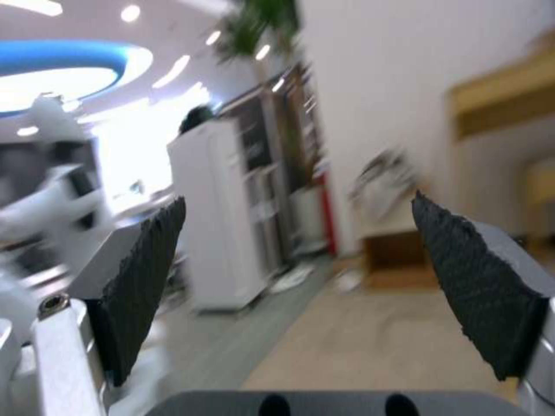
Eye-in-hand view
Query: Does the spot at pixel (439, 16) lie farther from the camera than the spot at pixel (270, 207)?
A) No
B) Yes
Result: A) No
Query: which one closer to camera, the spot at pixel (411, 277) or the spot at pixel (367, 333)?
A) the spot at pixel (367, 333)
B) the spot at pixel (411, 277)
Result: A) the spot at pixel (367, 333)
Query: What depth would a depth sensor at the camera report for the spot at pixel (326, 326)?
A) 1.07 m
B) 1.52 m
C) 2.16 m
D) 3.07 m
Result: B) 1.52 m
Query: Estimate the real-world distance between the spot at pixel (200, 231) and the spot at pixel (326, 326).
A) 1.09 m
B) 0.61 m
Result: A) 1.09 m
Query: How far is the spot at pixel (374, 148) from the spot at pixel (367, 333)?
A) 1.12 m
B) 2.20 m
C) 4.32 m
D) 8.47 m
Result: A) 1.12 m
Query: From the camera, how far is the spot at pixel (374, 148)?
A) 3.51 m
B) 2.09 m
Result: B) 2.09 m
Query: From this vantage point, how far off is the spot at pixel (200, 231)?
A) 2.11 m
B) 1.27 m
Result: A) 2.11 m
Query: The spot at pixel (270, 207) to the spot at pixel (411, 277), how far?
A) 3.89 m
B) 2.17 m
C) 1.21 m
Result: C) 1.21 m
